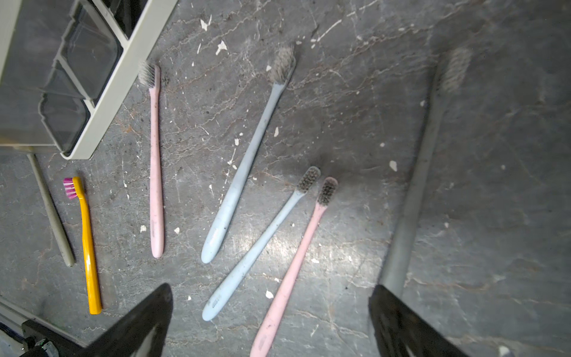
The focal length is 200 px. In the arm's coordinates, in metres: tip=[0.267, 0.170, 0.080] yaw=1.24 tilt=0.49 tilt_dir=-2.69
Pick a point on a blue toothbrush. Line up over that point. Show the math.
Blue toothbrush: pixel (255, 253)
Going straight down, the gripper lands at: (306, 238)
Error right in the picture ~ -0.044 m
Error up in the picture ~ -0.019 m
Picture right, in the arm's axes = (cos(yaw), sin(yaw)) = (cos(1.24), sin(1.24)) = (0.325, 0.946)
Picture up, in the arm's axes = (-sin(yaw), cos(yaw)) = (-0.946, 0.325)
Move = error right * picture right + error up * picture up = -0.044 * (0.325, 0.946) + (-0.019) * (-0.946, 0.325) = (0.004, -0.048) m
Target = tip + move = (0.267, 0.170) + (0.004, -0.048) = (0.271, 0.122) m
Distance to move = sqrt(0.004**2 + (-0.048)**2) = 0.048 m
Lined up already (within 0.02 m)? 0.048 >= 0.02, so no
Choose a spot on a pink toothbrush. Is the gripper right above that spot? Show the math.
Pink toothbrush: pixel (296, 262)
Going straight down, the gripper lands at: (306, 238)
Error right in the picture ~ -0.008 m
Error up in the picture ~ -0.022 m
Picture right, in the arm's axes = (cos(yaw), sin(yaw)) = (cos(1.24), sin(1.24)) = (0.325, 0.946)
Picture up, in the arm's axes = (-sin(yaw), cos(yaw)) = (-0.946, 0.325)
Move = error right * picture right + error up * picture up = -0.008 * (0.325, 0.946) + (-0.022) * (-0.946, 0.325) = (0.018, -0.015) m
Target = tip + move = (0.267, 0.170) + (0.018, -0.015) = (0.285, 0.155) m
Distance to move = sqrt(0.018**2 + (-0.015)**2) = 0.023 m
Lined up (within 0.02 m)? 0.023 >= 0.02, so no
